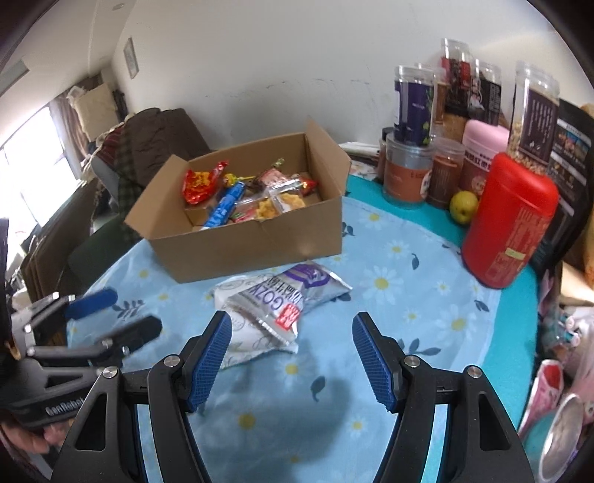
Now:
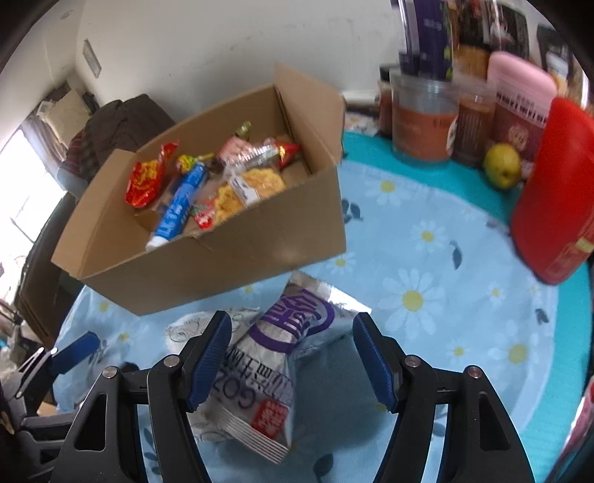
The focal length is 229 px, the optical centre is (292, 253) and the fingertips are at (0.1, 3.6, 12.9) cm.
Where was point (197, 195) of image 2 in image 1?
[237, 205]
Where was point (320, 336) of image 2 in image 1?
[319, 292]
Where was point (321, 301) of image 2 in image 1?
[322, 271]
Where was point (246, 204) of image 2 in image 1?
[282, 213]
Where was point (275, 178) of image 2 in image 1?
[300, 201]
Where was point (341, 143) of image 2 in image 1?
[346, 185]
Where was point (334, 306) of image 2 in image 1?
[330, 276]
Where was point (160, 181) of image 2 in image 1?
[211, 188]
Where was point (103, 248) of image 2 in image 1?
[163, 225]
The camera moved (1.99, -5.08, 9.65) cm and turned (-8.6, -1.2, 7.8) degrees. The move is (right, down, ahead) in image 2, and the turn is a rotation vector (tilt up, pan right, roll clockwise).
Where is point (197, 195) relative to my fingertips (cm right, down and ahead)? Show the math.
Match in image 1: (237, 205)
Lens distortion: too large to triangulate
Depth by eye: about 27.1 cm
Right of the camera: about -12.3 cm
Down from the camera: about -7.5 cm
Offset = (right, down, depth) - fingertips = (-12.3, -7.5, 27.1) - (0.1, 3.6, 12.9) = (-12.4, -11.1, 14.2) cm
Between the fingers? no
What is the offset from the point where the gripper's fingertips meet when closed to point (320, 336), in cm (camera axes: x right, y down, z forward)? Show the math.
Match in image 1: (319, 292)
Lens distortion: small
Without the rotation = (319, 292) rotated by (8.6, 1.2, -7.8) degrees = (326, 253)
Shift in y = 253 - 336 = -83 px
Pixels from centre = 253 - 253 = 0 px
Depth = (focal length * move down - pixels from centre * move ahead) / shift = (229 * (-5.08) - 0 * 9.65) / (-83) = (-1163.32 - 0) / (-83) = -1163.32 / (-83) = 14.0 cm
Right of the camera: about 1.8 cm
Down from the camera: about 5.3 cm
Offset = (right, down, depth) - fingertips = (1.8, 5.3, 14.0) - (0.1, 3.6, 12.9) = (1.7, 1.7, 1.1) cm
Between the fingers? no
